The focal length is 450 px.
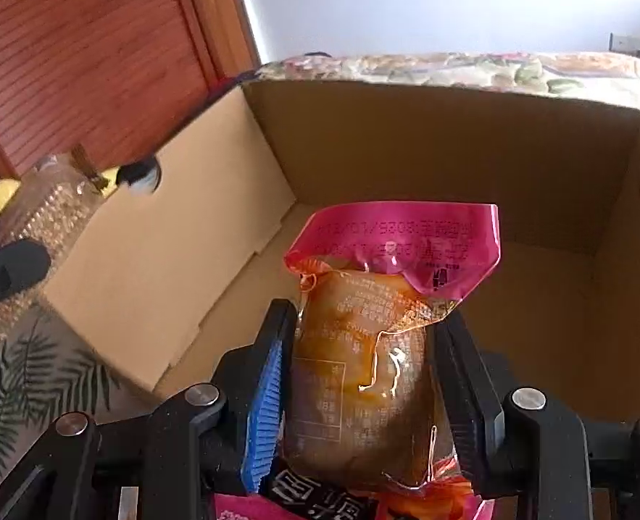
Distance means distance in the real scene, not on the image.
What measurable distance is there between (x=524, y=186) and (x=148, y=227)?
0.843ft

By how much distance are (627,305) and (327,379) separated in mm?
154

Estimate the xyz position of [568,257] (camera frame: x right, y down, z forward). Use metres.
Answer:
(0.179, 0.003, 0.288)

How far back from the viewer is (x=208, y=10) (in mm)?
1128

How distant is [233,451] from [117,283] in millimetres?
236

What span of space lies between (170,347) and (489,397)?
10.97 inches

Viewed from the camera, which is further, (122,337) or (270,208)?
(270,208)

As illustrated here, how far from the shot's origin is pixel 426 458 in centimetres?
9.4

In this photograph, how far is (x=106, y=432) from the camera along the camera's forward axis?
0.250 ft

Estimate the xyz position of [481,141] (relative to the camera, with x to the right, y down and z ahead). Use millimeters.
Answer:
(104, -75, 266)

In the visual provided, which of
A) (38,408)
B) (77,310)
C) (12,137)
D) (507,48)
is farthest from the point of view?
(507,48)

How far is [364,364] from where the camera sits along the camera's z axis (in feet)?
0.321

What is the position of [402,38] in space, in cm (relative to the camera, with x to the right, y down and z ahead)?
(37.4, -102.2, 186.2)

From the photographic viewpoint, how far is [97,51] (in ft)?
2.834

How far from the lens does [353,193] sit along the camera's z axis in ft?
1.190

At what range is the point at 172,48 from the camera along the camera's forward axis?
1.067 meters

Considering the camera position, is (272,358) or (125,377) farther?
(125,377)

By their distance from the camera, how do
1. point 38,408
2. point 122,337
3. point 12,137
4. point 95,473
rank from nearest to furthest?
point 95,473 < point 122,337 < point 38,408 < point 12,137

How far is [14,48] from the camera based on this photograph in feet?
2.226

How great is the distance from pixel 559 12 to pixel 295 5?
4.123ft

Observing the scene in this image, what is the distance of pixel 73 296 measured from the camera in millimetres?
247

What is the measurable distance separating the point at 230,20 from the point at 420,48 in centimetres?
93.4

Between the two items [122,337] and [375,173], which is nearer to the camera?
[122,337]
